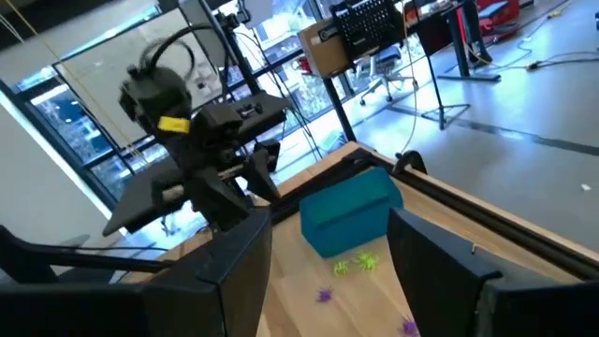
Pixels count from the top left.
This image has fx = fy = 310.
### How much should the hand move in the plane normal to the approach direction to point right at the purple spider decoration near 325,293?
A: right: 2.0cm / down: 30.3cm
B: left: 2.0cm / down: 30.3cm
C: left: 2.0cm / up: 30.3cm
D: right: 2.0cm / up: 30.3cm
A: right: 2.0cm / down: 30.3cm

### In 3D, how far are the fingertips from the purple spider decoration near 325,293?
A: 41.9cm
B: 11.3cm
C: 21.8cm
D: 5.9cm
A: 41.9cm

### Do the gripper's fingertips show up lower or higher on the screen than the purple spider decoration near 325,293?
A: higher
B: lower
A: higher

